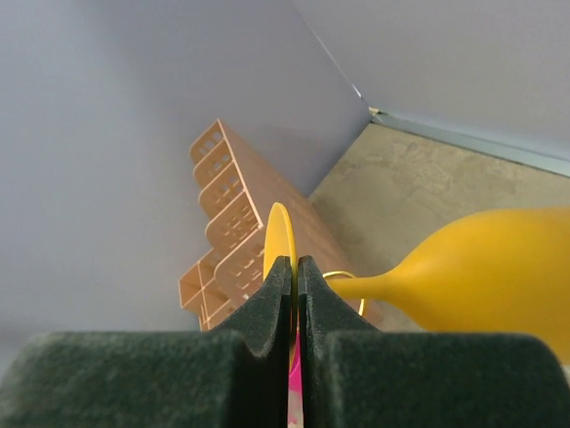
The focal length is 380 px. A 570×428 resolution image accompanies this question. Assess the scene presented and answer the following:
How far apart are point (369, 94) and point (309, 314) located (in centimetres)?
80.6

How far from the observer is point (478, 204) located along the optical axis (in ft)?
1.86

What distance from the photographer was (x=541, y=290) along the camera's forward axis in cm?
13.5

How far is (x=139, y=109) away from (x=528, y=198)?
63.8 centimetres

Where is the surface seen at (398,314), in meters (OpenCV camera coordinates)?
(0.168, 0.148, 0.558)

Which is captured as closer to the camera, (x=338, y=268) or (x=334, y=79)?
(x=338, y=268)

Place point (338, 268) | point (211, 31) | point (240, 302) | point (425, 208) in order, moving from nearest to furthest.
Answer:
point (240, 302) → point (338, 268) → point (425, 208) → point (211, 31)

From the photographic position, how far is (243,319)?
8.5cm

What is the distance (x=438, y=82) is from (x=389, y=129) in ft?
0.64

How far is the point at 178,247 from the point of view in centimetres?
81.2

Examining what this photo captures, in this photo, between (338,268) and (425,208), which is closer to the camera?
(338,268)

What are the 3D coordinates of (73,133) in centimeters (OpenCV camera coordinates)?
(-35.4, -13.5, 65.2)

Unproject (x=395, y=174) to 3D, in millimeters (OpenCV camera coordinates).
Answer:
(208, -74, 714)

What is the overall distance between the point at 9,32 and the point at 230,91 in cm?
34.3

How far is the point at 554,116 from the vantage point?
1.577 feet

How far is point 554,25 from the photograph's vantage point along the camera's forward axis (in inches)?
14.93

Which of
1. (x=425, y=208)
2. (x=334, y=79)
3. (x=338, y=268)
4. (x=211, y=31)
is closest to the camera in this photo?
(x=338, y=268)

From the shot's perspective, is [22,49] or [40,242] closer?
[22,49]

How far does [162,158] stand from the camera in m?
0.73

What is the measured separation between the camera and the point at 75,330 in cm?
78.1

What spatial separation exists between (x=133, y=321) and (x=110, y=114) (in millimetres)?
436

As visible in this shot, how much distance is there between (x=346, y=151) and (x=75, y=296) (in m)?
0.63

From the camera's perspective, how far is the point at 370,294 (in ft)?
0.53
